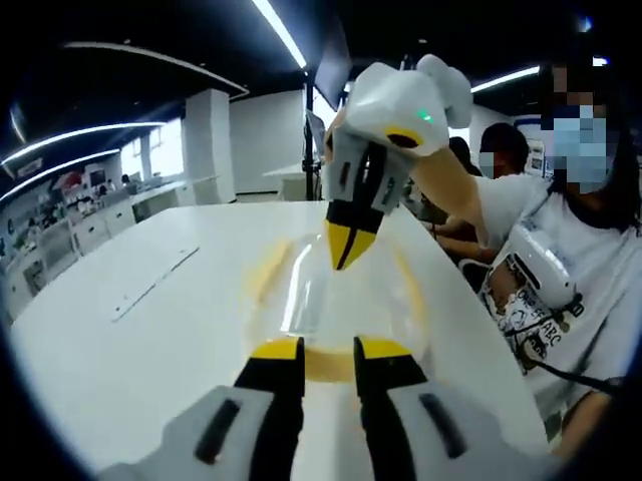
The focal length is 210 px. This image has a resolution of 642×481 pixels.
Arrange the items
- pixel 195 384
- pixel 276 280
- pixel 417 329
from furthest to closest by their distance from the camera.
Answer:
pixel 276 280
pixel 417 329
pixel 195 384

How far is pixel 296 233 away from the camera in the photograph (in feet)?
1.647

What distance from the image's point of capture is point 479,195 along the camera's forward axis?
0.945ft

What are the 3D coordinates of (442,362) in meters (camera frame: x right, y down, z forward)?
(0.119, 0.125, 0.167)

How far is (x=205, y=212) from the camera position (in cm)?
75.0

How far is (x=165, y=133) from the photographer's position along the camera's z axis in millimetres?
4069

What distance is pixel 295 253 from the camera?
410mm

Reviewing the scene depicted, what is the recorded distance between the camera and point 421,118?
0.340ft

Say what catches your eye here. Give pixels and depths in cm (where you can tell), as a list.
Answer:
- clear storage box (336,286)
- white printed T-shirt (562,291)
- white table (149,351)
- pale flat strip (149,286): 28.7 cm

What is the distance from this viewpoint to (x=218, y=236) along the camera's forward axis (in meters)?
0.501

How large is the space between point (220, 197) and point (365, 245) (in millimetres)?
4401

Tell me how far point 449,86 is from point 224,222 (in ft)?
2.145

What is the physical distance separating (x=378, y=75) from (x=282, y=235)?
0.420 metres

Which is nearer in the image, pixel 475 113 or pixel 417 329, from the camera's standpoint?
pixel 417 329

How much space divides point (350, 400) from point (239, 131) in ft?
18.821

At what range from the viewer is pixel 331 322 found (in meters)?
0.234

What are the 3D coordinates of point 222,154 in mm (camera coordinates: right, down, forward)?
(-2218, -1812, 3849)

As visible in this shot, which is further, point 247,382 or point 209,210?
point 209,210
